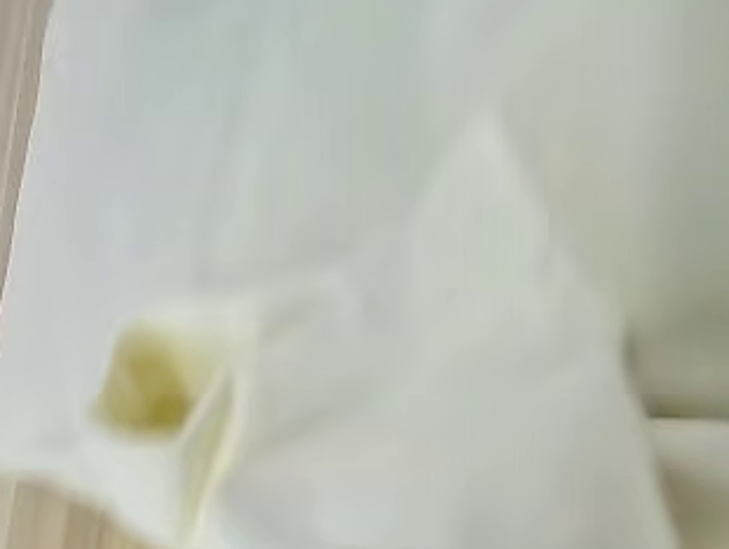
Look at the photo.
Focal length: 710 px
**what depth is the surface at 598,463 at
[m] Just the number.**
0.109

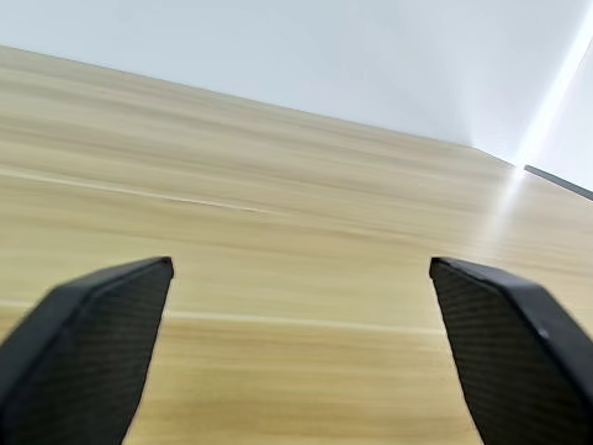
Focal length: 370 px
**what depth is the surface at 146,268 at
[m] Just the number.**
0.083

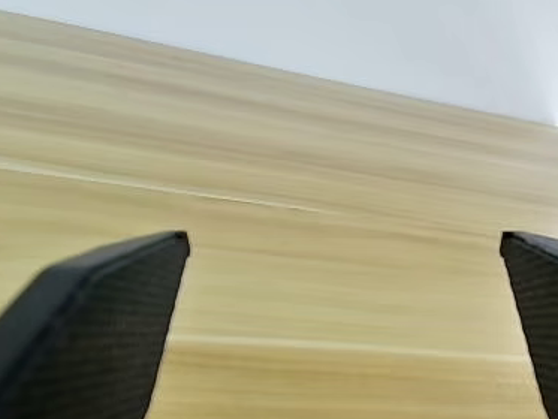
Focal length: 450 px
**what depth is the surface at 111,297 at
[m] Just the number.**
0.071

